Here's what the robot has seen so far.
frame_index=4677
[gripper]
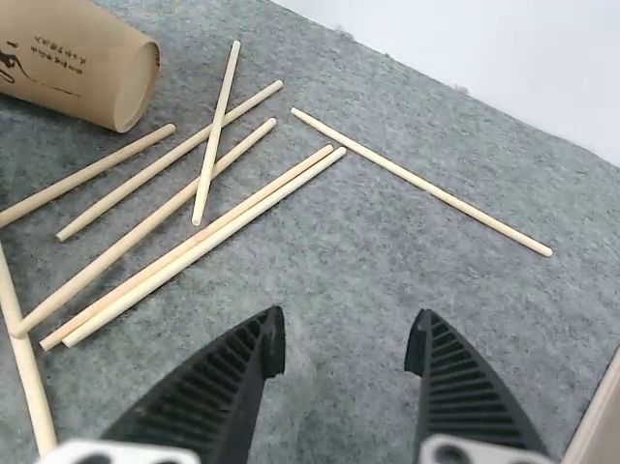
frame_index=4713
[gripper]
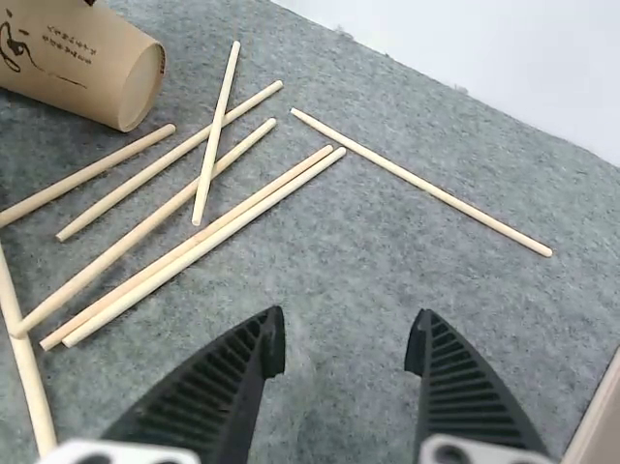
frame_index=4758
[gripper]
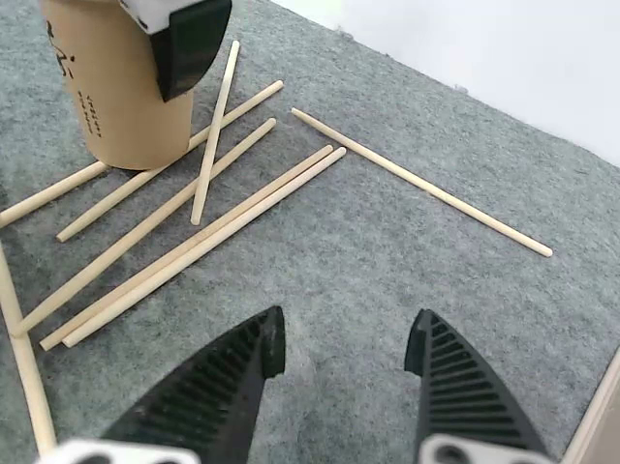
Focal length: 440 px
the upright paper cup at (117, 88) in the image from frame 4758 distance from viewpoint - 19.6 cm.
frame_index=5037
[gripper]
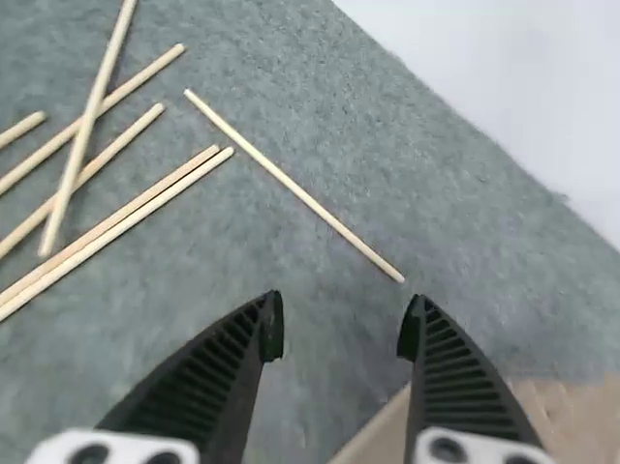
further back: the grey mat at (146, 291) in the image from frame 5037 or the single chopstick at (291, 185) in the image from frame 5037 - The single chopstick.
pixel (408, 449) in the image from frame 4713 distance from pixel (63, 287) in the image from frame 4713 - 16.6 cm.
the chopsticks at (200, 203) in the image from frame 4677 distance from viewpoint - 24.2 cm.
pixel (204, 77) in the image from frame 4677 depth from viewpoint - 31.3 cm.
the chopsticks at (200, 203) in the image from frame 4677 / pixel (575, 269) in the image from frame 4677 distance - 23.9 cm.
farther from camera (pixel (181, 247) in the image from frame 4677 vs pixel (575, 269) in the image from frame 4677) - Pixel (575, 269) in the image from frame 4677.
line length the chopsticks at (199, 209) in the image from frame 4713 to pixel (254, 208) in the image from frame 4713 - 3.1 cm.
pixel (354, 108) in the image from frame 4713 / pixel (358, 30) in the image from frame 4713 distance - 11.2 cm.
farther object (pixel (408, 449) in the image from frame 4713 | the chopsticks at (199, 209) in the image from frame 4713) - The chopsticks at (199, 209) in the image from frame 4713.
